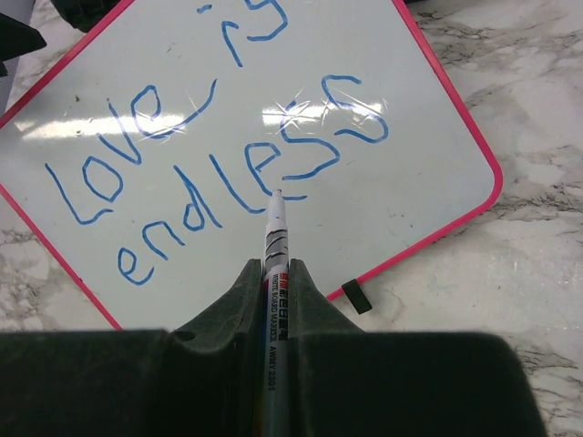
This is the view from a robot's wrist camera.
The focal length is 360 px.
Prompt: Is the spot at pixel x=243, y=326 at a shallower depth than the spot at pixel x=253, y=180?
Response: yes

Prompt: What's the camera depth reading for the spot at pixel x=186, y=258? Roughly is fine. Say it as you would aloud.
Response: thirty centimetres

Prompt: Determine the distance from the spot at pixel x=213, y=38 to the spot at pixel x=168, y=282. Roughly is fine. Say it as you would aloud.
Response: twenty centimetres

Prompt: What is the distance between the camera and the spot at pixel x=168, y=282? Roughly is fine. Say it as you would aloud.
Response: thirty-one centimetres

